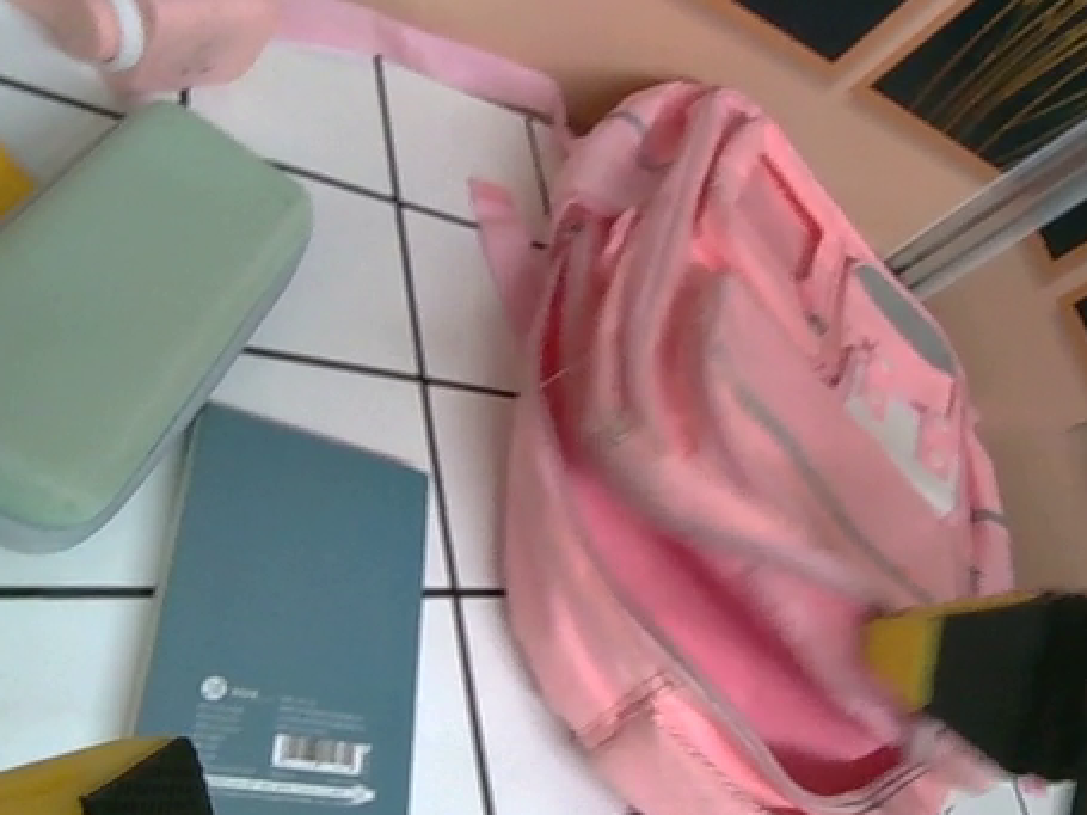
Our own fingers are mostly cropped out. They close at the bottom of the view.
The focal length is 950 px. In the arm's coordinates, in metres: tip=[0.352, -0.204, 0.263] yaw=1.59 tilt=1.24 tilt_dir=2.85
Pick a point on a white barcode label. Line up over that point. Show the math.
White barcode label: pixel (323, 754)
Where the gripper would land: below the picture
Offset right in the picture ~ 0.061 m
Offset up in the picture ~ 0.078 m
Picture right, in the arm's axes = (cos(yaw), sin(yaw)) = (cos(1.59), sin(1.59)) = (-0.019, 1.000)
Picture up, in the arm's axes = (-sin(yaw), cos(yaw)) = (-1.000, -0.019)
Move = offset right * picture right + offset up * picture up = 0.061 * (-0.019, 1.000) + 0.078 * (-1.000, -0.019) = (-0.079, 0.060) m
Target = tip + move = (0.352, -0.204) + (-0.079, 0.060) = (0.273, -0.144) m
Length of the move = sqrt((-0.079)**2 + 0.060**2) = 0.099 m
Lined up already (within 0.02 m)? 0.099 >= 0.02, so no
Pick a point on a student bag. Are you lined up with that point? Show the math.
Student bag: pixel (703, 462)
Where the gripper would land: below the picture
Offset right in the picture ~ 0.167 m
Offset up in the picture ~ 0.210 m
Picture right, in the arm's axes = (cos(yaw), sin(yaw)) = (cos(1.59), sin(1.59)) = (-0.019, 1.000)
Picture up, in the arm's axes = (-sin(yaw), cos(yaw)) = (-1.000, -0.019)
Move = offset right * picture right + offset up * picture up = 0.167 * (-0.019, 1.000) + 0.210 * (-1.000, -0.019) = (-0.213, 0.163) m
Target = tip + move = (0.352, -0.204) + (-0.213, 0.163) = (0.139, -0.041) m
Length of the move = sqrt((-0.213)**2 + 0.163**2) = 0.268 m
Lined up (within 0.02 m)? 0.268 >= 0.02, so no
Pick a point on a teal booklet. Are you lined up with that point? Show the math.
Teal booklet: pixel (299, 627)
Where the gripper would land: below the picture
Offset right in the picture ~ 0.042 m
Offset up in the picture ~ 0.116 m
Picture right, in the arm's axes = (cos(yaw), sin(yaw)) = (cos(1.59), sin(1.59)) = (-0.019, 1.000)
Picture up, in the arm's axes = (-sin(yaw), cos(yaw)) = (-1.000, -0.019)
Move = offset right * picture right + offset up * picture up = 0.042 * (-0.019, 1.000) + 0.116 * (-1.000, -0.019) = (-0.117, 0.040) m
Target = tip + move = (0.352, -0.204) + (-0.117, 0.040) = (0.235, -0.164) m
Length of the move = sqrt((-0.117)**2 + 0.040**2) = 0.124 m
Lined up (within 0.02 m)? 0.124 >= 0.02, so no
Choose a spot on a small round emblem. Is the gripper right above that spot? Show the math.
Small round emblem: pixel (213, 694)
Where the gripper would land: below the picture
Offset right in the picture ~ 0.021 m
Offset up in the picture ~ 0.087 m
Picture right, in the arm's axes = (cos(yaw), sin(yaw)) = (cos(1.59), sin(1.59)) = (-0.019, 1.000)
Picture up, in the arm's axes = (-sin(yaw), cos(yaw)) = (-1.000, -0.019)
Move = offset right * picture right + offset up * picture up = 0.021 * (-0.019, 1.000) + 0.087 * (-1.000, -0.019) = (-0.087, 0.019) m
Target = tip + move = (0.352, -0.204) + (-0.087, 0.019) = (0.265, -0.185) m
Length of the move = sqrt((-0.087)**2 + 0.019**2) = 0.089 m
Lined up (within 0.02 m)? 0.089 >= 0.02, so no
